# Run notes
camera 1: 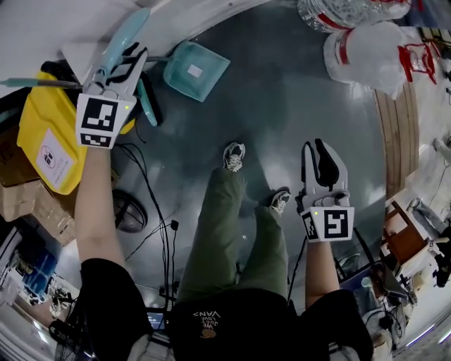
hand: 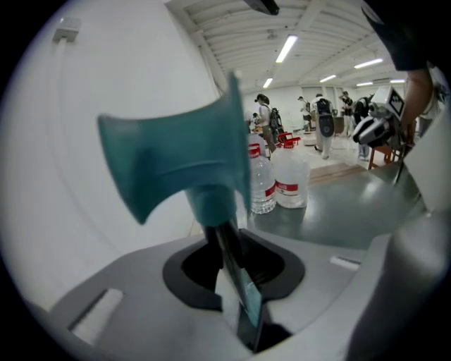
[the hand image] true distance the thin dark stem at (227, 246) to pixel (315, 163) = 2.471 meters
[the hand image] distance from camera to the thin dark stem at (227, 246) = 0.074 meters
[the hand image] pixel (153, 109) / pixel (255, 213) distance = 0.967 meters
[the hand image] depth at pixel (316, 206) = 0.713 meters
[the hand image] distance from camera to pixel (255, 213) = 0.878 meters
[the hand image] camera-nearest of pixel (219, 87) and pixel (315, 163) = pixel (315, 163)
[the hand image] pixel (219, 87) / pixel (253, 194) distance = 4.167 meters
